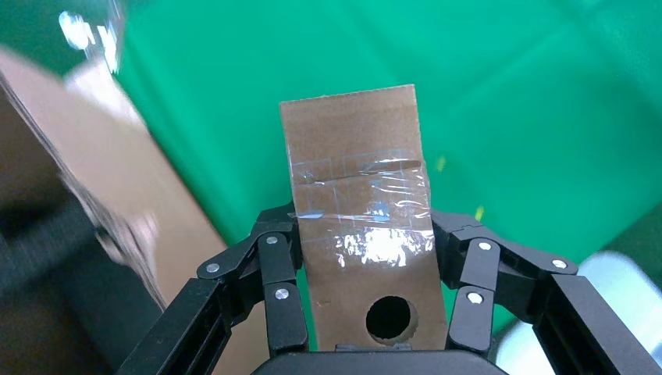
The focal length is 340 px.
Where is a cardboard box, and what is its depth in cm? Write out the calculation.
Pixel: (352, 133)
Opposite edges: (301, 234), (428, 216)
Span in the image = √((428 - 301)² + (234 - 216)²) = 128 px
Real span ≈ 5.0 cm
Distance from the camera = focal length × real span / span in the image = 340 × 5.0 / 128 = 13.3 cm
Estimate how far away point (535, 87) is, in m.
0.460
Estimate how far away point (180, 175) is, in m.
0.413
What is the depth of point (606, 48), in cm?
46.7
